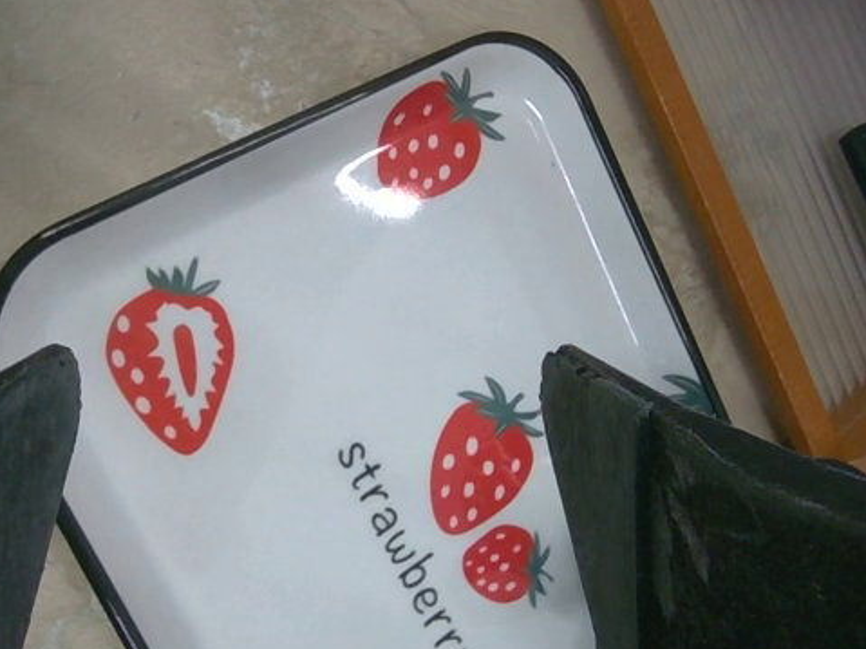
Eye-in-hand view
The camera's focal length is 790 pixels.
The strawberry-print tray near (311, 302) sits 6 inches from the gripper's fingertips.
